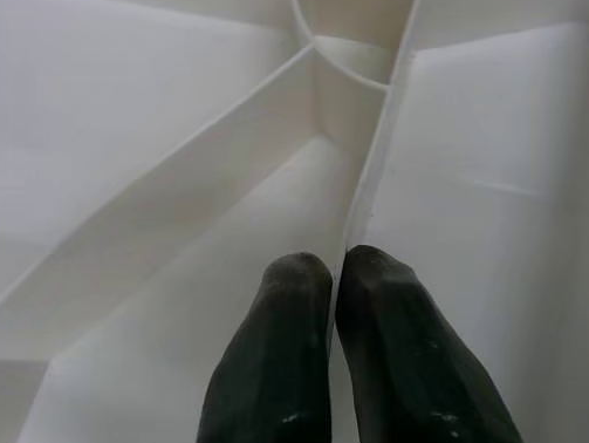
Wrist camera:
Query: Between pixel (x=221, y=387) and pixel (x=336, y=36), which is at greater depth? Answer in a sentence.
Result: I'd go with pixel (x=336, y=36).
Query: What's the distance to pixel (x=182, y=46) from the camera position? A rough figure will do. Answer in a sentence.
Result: It's roughly 7 inches from the lens.
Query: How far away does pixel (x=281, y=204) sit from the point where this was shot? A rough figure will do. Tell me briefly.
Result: Around 6 inches.
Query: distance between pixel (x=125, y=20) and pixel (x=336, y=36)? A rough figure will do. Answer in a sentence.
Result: I get 4 inches.
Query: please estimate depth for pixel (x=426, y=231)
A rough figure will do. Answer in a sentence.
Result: It's 5 inches away.
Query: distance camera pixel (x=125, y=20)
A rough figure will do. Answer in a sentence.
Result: The camera is 7 inches from pixel (x=125, y=20).
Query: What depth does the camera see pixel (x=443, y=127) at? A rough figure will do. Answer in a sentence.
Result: Pixel (x=443, y=127) sits about 6 inches away.
